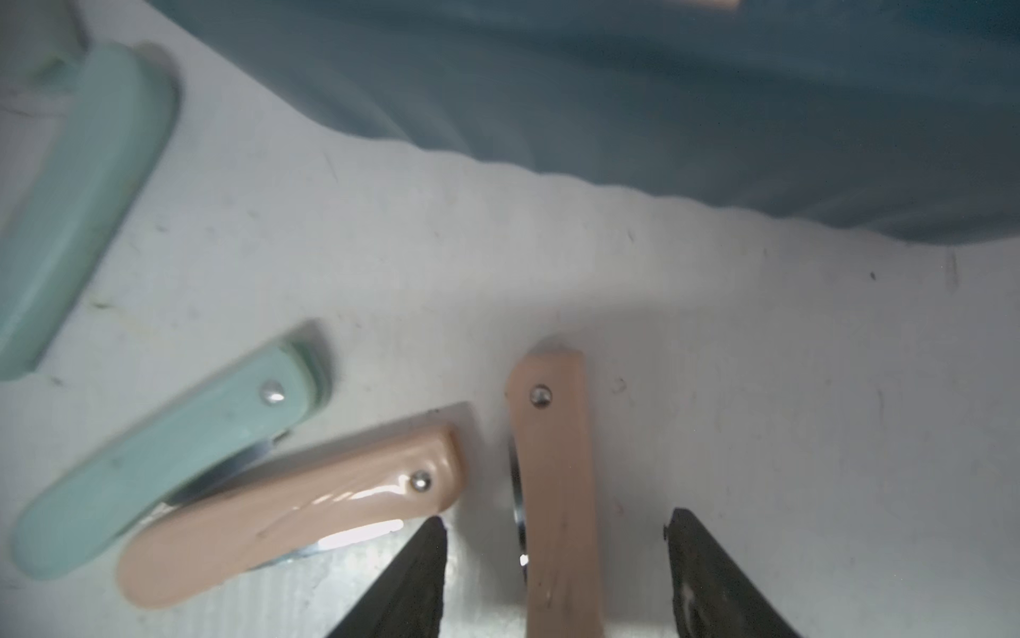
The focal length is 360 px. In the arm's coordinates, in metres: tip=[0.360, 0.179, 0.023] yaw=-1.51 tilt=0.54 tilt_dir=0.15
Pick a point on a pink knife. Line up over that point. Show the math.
Pink knife: at (551, 442)
Where the gripper would land: (542, 534)
Gap right in the picture ≈ 0.002 m
Gap up in the picture ≈ 0.022 m
Picture right, in the arm's axes = (cos(yaw), sin(yaw)) = (cos(-1.51), sin(-1.51)) = (0.061, -0.998)
Picture up, in the arm's axes = (-sin(yaw), cos(yaw)) = (0.998, 0.061)
Move = gap right × picture right + gap up × picture up = 0.002 × (0.061, -0.998) + 0.022 × (0.998, 0.061) = (0.022, -0.001) m
New position = tip + move = (0.360, 0.179) + (0.022, -0.001) = (0.382, 0.178) m
Length of the move = √(0.022² + (-0.001)²) = 0.022 m
Lined up before moving (within 0.02 m)? 0.022 ≥ 0.02, so no
